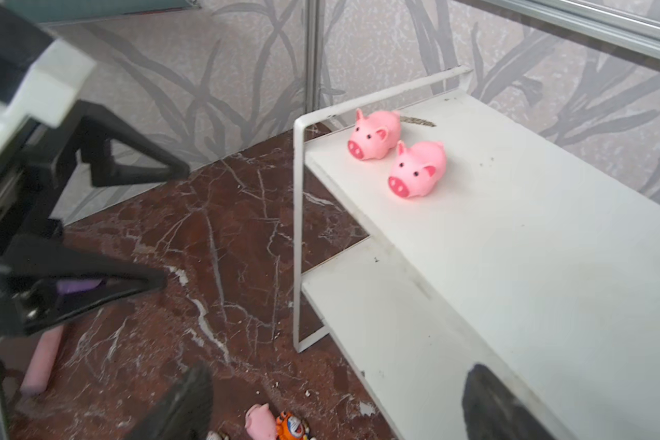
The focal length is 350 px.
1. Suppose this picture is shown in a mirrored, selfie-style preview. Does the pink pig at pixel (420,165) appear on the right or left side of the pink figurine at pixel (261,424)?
left
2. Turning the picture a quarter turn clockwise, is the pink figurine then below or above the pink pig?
above
